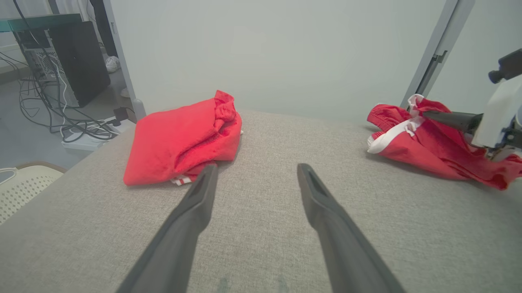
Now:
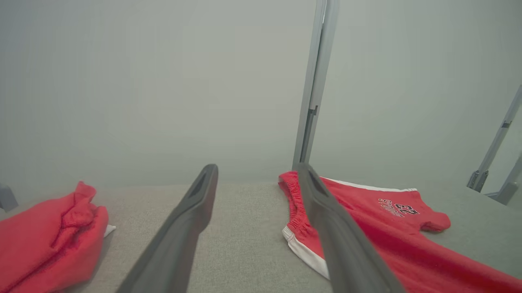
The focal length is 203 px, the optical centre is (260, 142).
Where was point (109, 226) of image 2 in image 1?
[241, 129]
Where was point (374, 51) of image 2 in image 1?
out of view
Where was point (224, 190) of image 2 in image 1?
[330, 124]
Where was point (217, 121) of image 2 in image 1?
[321, 61]
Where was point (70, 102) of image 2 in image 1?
[195, 32]
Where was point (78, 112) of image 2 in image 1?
[200, 42]
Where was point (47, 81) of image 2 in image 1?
[179, 11]
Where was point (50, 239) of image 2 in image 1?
[211, 122]
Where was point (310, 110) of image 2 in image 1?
[435, 56]
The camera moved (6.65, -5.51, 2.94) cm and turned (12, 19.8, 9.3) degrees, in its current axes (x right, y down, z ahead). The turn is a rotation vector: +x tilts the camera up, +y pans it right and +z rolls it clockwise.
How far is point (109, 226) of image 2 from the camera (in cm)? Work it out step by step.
Match in image 1: (241, 129)
Lens distortion: small
With the camera's turn undone = (241, 129) rotated by (-12, -19.8, -9.3) degrees = (166, 183)
Shift in x = 166 - 109 = 57 px
Pixels from centre = 166 - 260 = -94 px
Depth = (focal length · move right - pixels from centre · move ahead) / shift = (203 · 6.65 - (-94) · 2.94) / 57 = (1349.95 - (-276.36)) / 57 = 1626.31 / 57 = 28.5 cm
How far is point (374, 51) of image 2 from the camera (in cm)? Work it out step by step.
Match in image 1: out of view, so can't triangulate
Depth ≈ 67.1 cm
